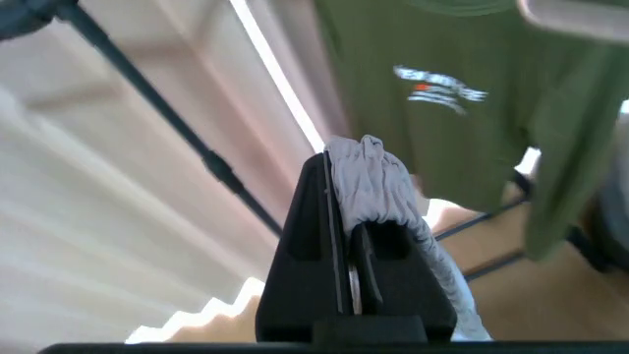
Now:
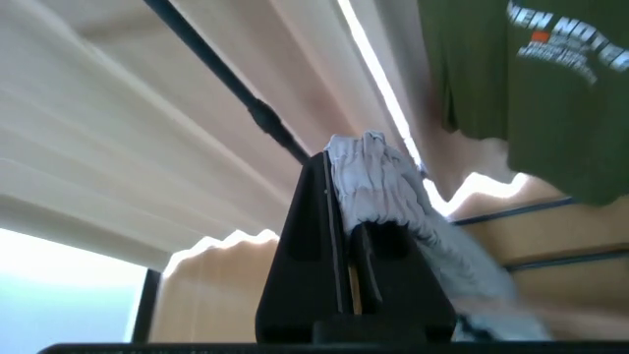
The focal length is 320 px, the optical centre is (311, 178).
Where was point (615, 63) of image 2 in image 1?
[473, 100]
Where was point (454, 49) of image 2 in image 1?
[364, 103]
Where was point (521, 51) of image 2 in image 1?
[410, 98]
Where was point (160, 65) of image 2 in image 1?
[107, 132]
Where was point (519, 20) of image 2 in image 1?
[403, 77]
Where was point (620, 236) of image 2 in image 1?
[515, 242]
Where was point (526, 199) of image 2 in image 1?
[444, 226]
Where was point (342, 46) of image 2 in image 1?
[276, 106]
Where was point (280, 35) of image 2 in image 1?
[222, 101]
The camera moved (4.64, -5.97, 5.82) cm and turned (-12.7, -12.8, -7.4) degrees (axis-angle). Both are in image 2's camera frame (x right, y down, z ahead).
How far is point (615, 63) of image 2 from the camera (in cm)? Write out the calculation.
In image 1: (473, 100)
Lens distortion: small
Corrected for the turn = (473, 100) rotated by (12.7, 12.8, 7.4) degrees = (614, 31)
Disparity in y = 31 - 63 = -32 px
Pixels from centre = 31 - 178 = -147 px
Depth = (focal length × move down - pixels from centre × move ahead) / disparity = (320 × (-5.97) - (-147) × 5.82) / (-32) = (-1910.4 - (-855.54)) / (-32) = -1054.86 / (-32) = 33.0 cm
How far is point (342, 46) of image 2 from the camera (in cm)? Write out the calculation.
In image 1: (276, 106)
Lens distortion: small
Corrected for the turn = (276, 106) rotated by (12.7, 12.8, 7.4) degrees = (363, 26)
Disparity in x = 363 - 342 = 21 px
Pixels from centre = 363 - 311 = 52 px
Depth = (focal length × move right - pixels from centre × move ahead) / disparity = (320 × 4.64 - 52 × 5.82) / 21 = (1484.8 - 302.64) / 21 = 1182.16 / 21 = 56.3 cm
